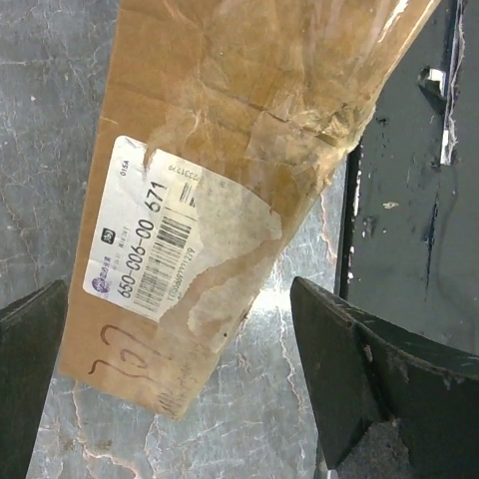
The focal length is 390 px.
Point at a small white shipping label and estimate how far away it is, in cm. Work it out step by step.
Position in the image: (147, 241)
Endpoints: (100, 210), (198, 252)
Apparent span = sqrt((198 - 100)**2 + (252 - 210)**2) = 107 px
Real span ~ 3.8 cm
Depth = focal length * real span / apparent span = 390 * 3.8 / 107 = 13.9 cm
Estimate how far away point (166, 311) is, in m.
0.161
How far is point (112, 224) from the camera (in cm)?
14.2
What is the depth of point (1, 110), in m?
0.252
